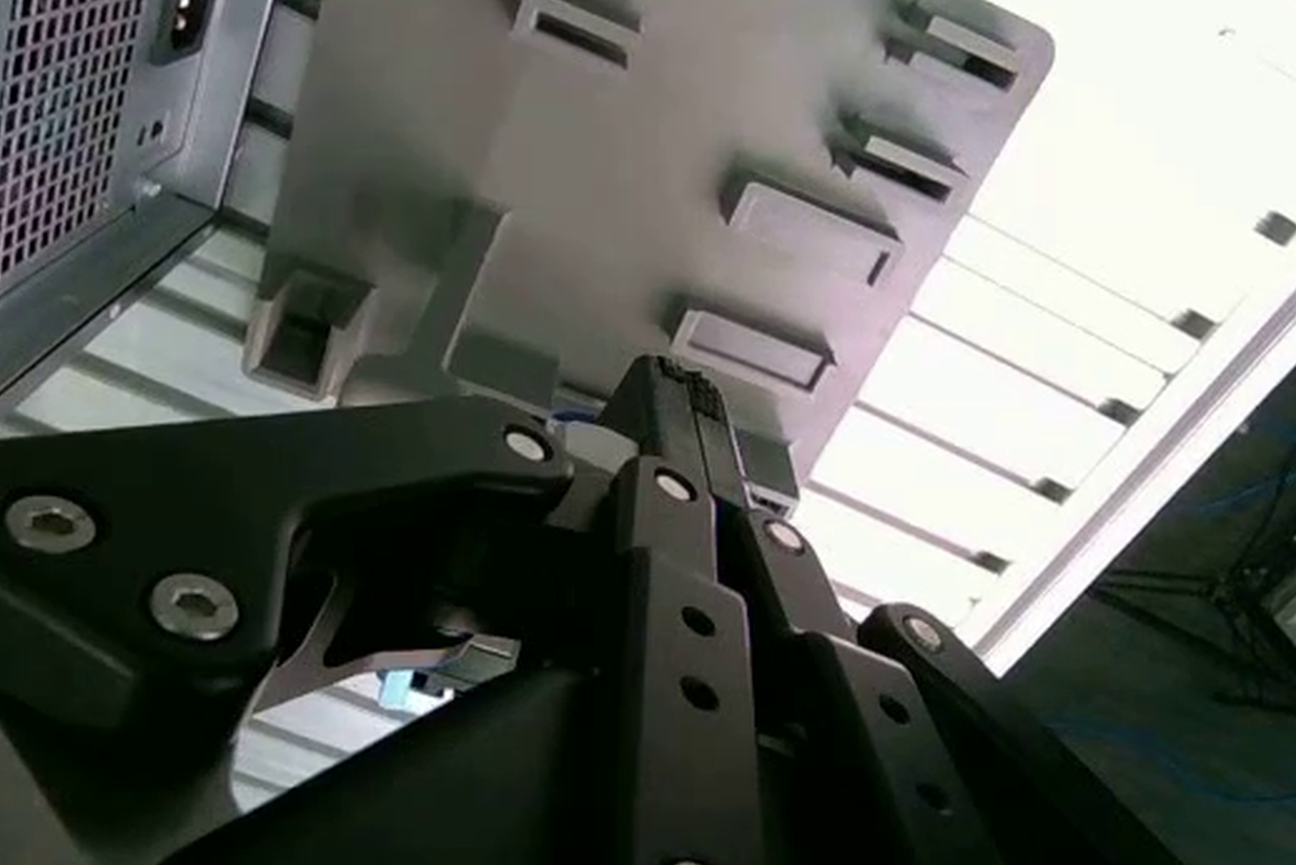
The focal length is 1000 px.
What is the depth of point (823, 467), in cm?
39.2
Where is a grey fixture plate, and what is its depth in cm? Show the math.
Pixel: (748, 33)
Edges: (317, 51), (952, 230)
Size in the image = √((952 - 317)² + (230 - 51)²) = 660 px
Physical size ≈ 21.5 cm
Depth = focal length · physical size / size in the image = 1000 · 21.5 / 660 = 32.6 cm
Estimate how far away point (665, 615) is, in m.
0.093
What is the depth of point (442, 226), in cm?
34.0
